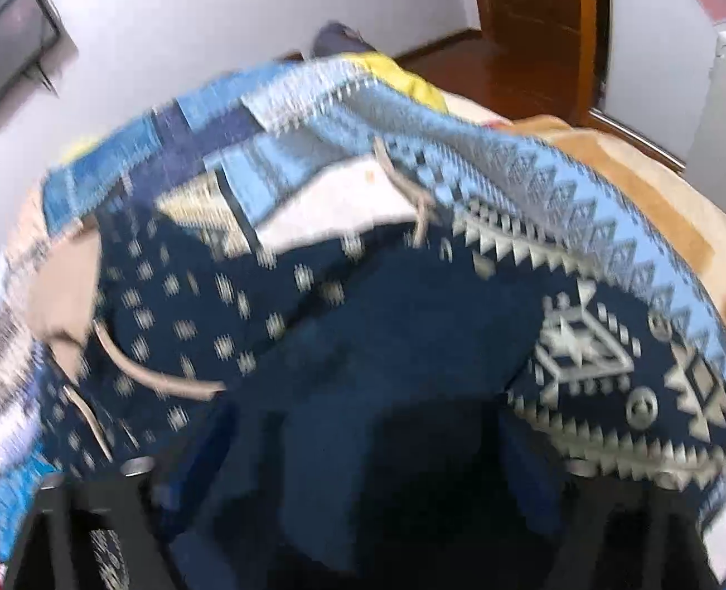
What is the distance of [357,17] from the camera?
47.64 inches

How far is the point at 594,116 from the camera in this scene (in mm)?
860

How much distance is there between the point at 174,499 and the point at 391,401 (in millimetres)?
73

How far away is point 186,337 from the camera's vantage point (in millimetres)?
169

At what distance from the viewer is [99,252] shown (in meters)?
0.202

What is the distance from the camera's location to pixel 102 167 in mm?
425

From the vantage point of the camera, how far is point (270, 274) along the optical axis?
167 millimetres

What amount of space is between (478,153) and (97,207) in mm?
534

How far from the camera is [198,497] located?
0.231 feet

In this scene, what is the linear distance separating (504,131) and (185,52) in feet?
4.360

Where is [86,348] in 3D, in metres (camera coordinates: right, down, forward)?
(-0.164, 0.031, 0.152)

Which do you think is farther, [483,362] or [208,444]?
[483,362]

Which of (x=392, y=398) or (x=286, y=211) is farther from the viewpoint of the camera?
(x=286, y=211)

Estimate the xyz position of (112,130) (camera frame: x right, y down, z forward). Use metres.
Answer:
(-0.944, -0.636, 0.926)

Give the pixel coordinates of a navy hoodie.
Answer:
(357, 336)

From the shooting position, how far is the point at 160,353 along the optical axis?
0.539 feet

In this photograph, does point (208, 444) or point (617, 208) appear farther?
point (617, 208)

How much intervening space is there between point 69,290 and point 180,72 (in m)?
1.248
